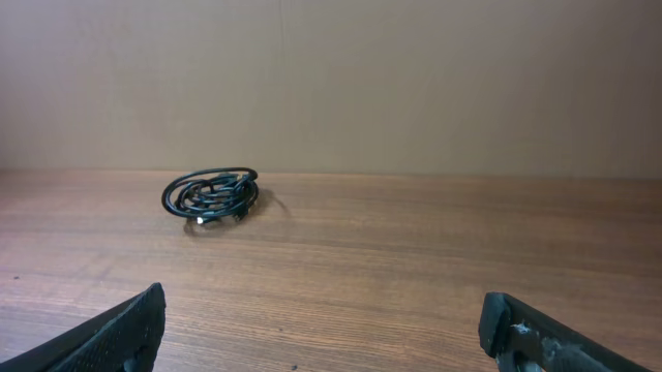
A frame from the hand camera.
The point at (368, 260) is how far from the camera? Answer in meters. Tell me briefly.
The point at (368, 260) sits 0.402 meters from the camera.

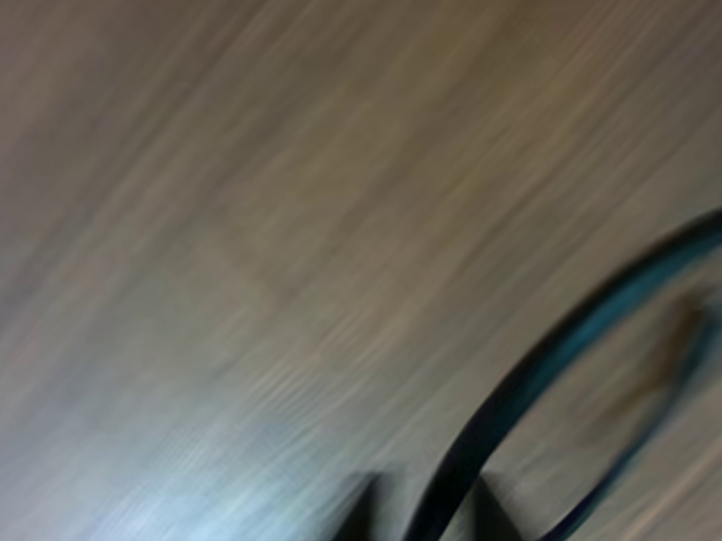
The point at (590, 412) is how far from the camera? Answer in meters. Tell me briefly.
The point at (590, 412) sits 0.222 meters from the camera.

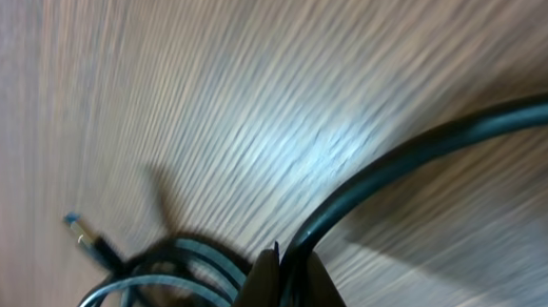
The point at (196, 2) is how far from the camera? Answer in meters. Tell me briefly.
The point at (196, 2) sits 0.110 meters from the camera.

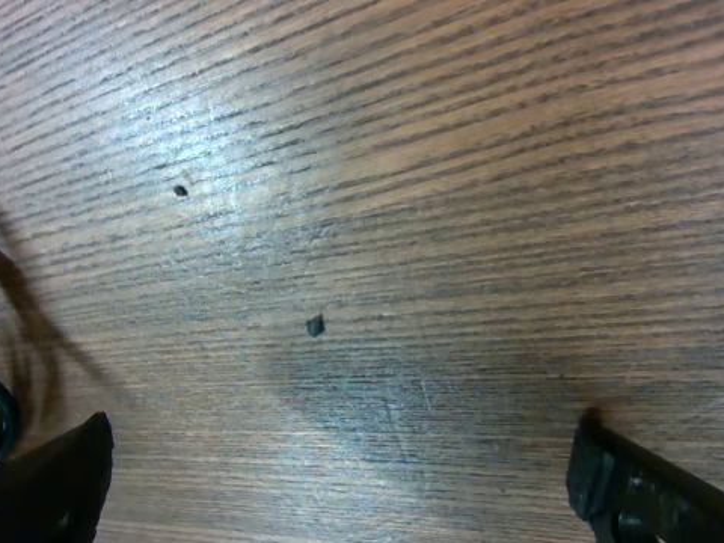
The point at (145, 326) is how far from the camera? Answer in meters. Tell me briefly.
The point at (145, 326) sits 0.125 meters from the camera.

